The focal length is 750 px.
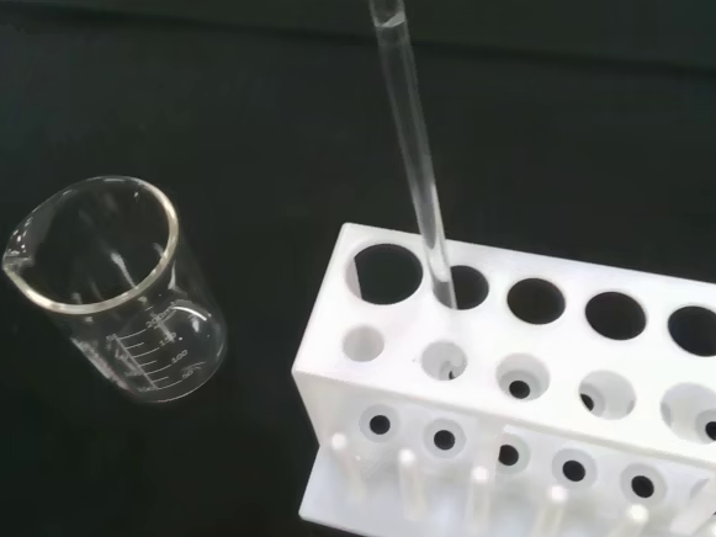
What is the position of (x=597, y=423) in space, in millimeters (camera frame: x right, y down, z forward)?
(80, 52, 255)

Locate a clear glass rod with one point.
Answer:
[413,152]

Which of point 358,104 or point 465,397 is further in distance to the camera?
point 358,104

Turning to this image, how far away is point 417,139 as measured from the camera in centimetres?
21.9

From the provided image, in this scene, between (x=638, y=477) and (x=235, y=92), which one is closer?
(x=638, y=477)

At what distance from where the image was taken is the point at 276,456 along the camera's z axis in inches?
13.79

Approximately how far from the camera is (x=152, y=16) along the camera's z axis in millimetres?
532

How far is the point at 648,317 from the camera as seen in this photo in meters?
0.276

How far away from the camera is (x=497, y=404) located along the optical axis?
0.862 ft

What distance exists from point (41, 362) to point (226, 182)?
14.1cm

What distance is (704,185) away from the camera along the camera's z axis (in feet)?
1.353

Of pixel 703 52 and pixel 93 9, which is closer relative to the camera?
pixel 703 52

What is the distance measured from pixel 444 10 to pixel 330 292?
0.292 m

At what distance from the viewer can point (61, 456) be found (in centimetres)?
36.0

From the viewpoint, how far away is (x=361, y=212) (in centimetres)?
42.3

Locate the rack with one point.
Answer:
(515, 398)

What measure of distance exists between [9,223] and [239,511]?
0.226 m

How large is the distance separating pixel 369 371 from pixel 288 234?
161mm

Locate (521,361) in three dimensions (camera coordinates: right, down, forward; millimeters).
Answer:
(60, 34, 278)
